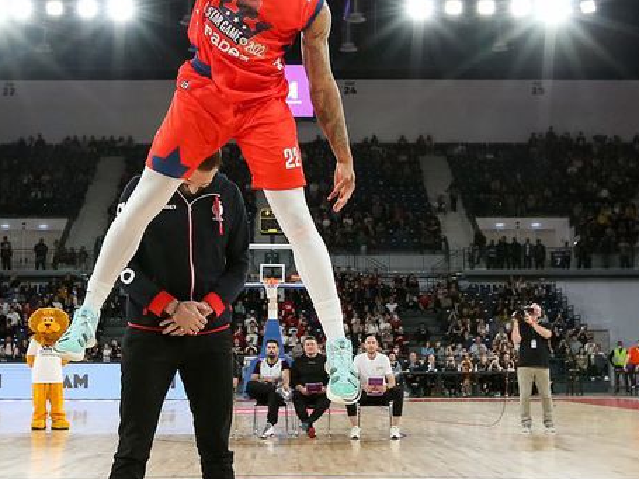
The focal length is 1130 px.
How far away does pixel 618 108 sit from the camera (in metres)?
38.0

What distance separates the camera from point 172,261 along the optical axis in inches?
194

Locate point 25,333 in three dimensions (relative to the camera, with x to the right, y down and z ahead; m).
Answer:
(-8.05, 2.55, 30.98)

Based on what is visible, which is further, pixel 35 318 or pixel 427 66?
pixel 427 66

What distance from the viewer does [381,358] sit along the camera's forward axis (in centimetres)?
1555

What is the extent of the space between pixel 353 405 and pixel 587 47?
76.0 ft

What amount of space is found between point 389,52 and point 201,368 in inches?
1224

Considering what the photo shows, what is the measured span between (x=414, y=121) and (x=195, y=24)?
111 ft

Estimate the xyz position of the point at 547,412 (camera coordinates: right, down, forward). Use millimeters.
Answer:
(3024, 2270, 15565)

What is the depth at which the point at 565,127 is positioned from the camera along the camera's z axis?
38022mm

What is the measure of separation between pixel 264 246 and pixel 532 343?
5.28 m

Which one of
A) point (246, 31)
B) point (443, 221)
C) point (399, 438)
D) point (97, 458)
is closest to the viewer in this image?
point (246, 31)

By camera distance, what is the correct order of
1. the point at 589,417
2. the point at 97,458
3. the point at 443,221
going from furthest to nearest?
the point at 443,221 → the point at 589,417 → the point at 97,458

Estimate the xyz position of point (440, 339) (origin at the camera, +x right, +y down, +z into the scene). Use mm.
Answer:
(3333, 2713, 32024)

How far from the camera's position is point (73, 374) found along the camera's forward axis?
26445mm

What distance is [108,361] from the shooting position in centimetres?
2819

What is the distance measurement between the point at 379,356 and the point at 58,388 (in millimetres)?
4516

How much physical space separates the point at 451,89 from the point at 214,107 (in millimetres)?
34302

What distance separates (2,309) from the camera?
31.4 metres

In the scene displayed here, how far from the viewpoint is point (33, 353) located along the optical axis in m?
17.2

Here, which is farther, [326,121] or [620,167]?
[620,167]

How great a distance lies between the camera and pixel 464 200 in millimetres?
37096

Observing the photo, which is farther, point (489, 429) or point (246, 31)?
point (489, 429)
